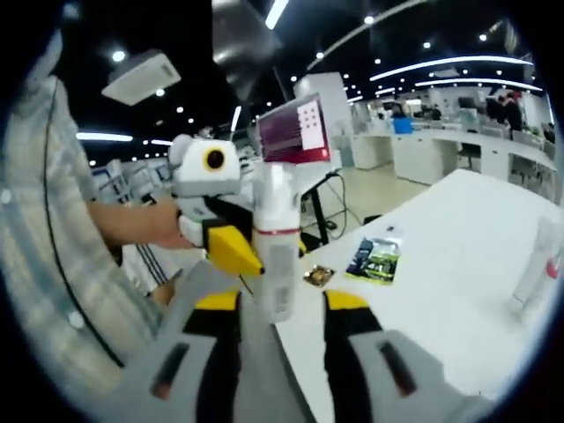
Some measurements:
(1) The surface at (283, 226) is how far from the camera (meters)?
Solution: 0.109 meters.
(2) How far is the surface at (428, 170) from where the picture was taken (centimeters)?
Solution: I'd say 196.4 centimeters.
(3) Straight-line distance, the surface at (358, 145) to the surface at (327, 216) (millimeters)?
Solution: Looks like 1991 millimeters.
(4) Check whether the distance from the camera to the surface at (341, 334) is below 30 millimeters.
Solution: no
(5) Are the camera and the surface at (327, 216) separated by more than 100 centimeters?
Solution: yes
